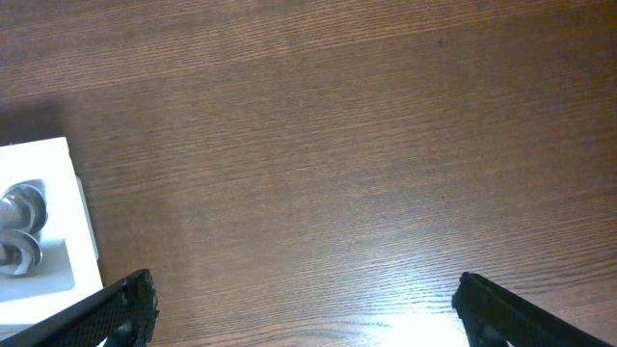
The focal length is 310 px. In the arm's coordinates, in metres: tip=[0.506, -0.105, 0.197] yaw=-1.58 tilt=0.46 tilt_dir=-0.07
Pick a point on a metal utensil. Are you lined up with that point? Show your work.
Metal utensil: at (20, 249)
Where the gripper would land: (300, 215)
Gap right in the picture ≈ -0.224 m
Gap up in the picture ≈ -0.022 m
Picture right, in the arm's axes = (cos(yaw), sin(yaw)) = (cos(-1.58), sin(-1.58)) = (-0.009, -1.000)
Picture up, in the arm's axes = (-sin(yaw), cos(yaw)) = (1.000, -0.009)
Move = gap right × picture right + gap up × picture up = -0.224 × (-0.009, -1.000) + (-0.022) × (1.000, -0.009) = (-0.020, 0.224) m
Goal = tip + move = (0.506, -0.105) + (-0.020, 0.224) = (0.486, 0.119) m
Length of the move = √((-0.020)² + 0.224²) = 0.225 m
Lined up (within 0.02 m)? 0.225 ≥ 0.02, so no
